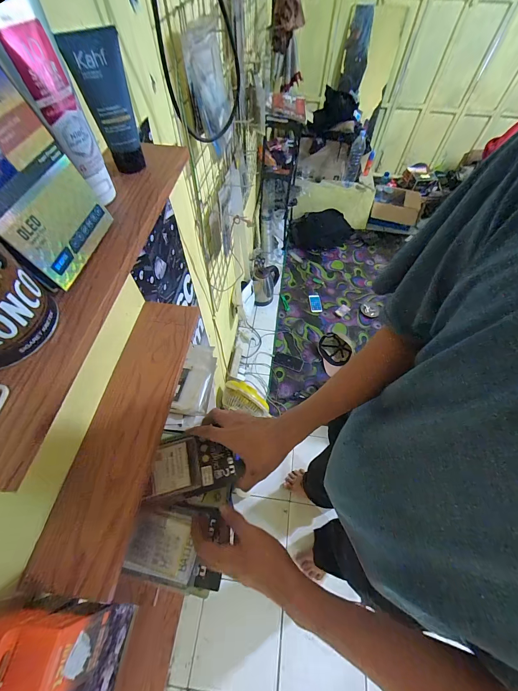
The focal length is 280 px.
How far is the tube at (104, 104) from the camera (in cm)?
28.5
